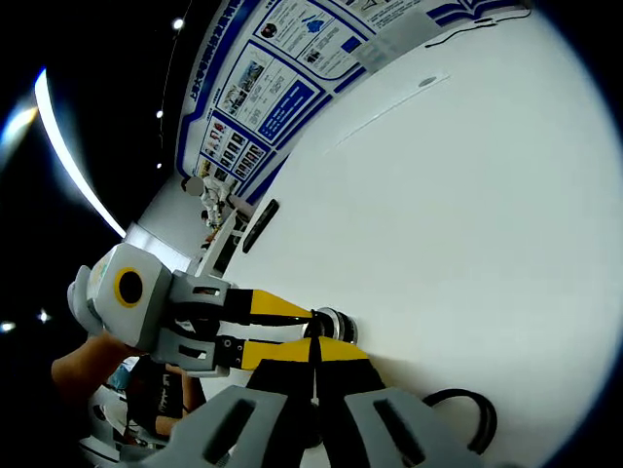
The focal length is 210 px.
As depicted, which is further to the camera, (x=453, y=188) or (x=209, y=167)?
(x=209, y=167)

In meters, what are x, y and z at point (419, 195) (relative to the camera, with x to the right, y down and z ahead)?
(0.087, -0.039, 0.155)

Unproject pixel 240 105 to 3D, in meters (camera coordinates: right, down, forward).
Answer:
(-0.952, -1.727, 2.088)

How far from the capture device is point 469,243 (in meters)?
0.10

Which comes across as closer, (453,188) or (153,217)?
(453,188)

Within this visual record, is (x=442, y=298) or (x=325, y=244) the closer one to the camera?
(x=442, y=298)

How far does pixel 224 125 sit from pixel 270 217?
2758 mm

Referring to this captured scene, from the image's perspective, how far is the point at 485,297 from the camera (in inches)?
3.00

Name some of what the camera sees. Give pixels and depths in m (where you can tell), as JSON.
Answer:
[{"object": "black rubber ring", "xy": [484, 405]}, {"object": "metal wheel", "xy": [336, 325], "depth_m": 0.127}]

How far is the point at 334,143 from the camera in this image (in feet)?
1.44

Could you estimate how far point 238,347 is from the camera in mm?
120

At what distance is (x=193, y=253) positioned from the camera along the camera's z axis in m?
3.63

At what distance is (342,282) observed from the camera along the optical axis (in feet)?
0.58

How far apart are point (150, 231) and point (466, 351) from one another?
15.315ft

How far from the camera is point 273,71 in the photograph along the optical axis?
1.62m

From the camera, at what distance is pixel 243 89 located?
1864mm

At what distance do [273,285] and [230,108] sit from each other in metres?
2.81

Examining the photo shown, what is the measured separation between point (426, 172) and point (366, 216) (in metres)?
0.07
